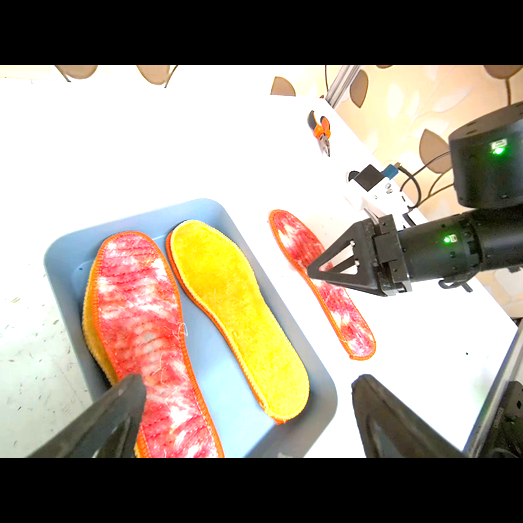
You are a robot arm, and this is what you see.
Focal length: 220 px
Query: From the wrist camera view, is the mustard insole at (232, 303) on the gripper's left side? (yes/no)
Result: yes
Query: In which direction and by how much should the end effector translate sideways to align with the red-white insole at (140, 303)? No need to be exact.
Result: left by 0.10 meters
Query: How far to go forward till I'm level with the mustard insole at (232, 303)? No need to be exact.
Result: 0.14 meters
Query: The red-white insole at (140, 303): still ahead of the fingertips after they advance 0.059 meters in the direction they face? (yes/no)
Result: yes
